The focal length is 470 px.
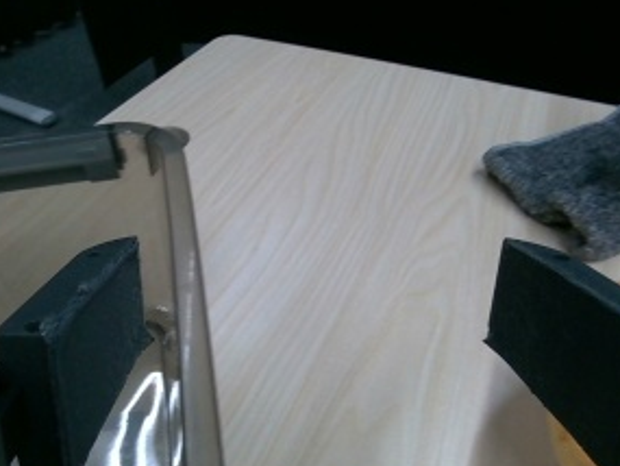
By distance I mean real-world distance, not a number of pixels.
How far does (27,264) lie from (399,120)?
35.9 cm

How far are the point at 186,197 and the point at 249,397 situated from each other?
0.133m

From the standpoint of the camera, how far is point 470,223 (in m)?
0.380

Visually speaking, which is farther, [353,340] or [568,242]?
[568,242]

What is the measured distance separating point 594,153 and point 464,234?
146 mm

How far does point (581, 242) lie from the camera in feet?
1.143

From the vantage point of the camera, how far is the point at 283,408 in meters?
0.267

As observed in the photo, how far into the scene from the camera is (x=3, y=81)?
6.340 ft

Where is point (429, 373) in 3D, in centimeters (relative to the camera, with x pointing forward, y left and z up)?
(28.6, -7.1, -8.3)

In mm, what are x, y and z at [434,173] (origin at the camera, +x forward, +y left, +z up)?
(424, -108, 53)

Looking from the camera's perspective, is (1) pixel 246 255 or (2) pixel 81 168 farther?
(1) pixel 246 255

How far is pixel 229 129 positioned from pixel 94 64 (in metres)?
1.924

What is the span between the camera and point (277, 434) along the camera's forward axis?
0.840 feet

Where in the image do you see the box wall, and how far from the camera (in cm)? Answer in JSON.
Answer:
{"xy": [186, 299], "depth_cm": 15.9}

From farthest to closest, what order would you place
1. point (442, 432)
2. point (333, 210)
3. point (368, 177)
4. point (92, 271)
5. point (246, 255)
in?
1. point (368, 177)
2. point (333, 210)
3. point (246, 255)
4. point (442, 432)
5. point (92, 271)

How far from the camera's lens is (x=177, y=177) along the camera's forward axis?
20.7cm

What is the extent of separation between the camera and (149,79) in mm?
1909

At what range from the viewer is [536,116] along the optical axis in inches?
19.38
